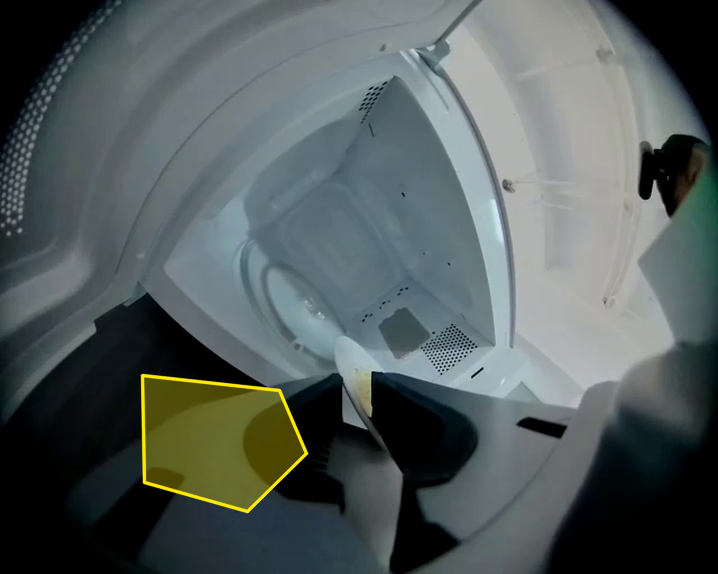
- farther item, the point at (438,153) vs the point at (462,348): point at (462,348)
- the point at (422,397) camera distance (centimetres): 7
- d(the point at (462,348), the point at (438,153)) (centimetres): 22
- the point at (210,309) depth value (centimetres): 10
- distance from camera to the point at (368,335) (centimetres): 33
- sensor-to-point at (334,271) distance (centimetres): 36
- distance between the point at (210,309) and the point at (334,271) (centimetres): 27
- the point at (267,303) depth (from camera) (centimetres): 16
